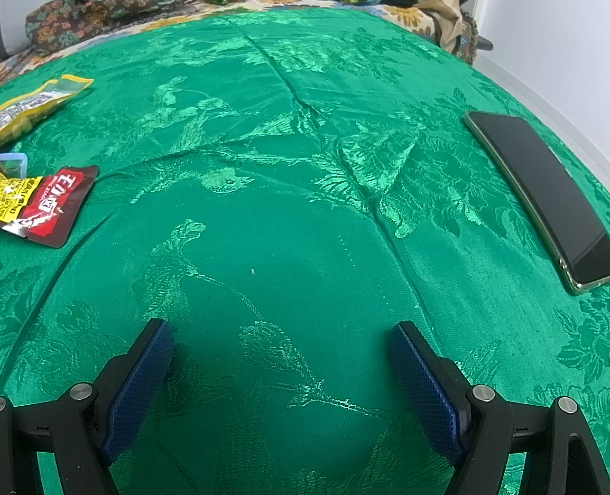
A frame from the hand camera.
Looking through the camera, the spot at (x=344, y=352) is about 120 mm away.
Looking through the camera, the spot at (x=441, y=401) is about 74 mm away.
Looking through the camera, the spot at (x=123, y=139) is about 194 mm away.
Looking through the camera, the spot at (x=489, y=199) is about 177 mm away.
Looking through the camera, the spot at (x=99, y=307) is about 121 mm away.
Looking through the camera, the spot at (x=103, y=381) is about 70 mm away.
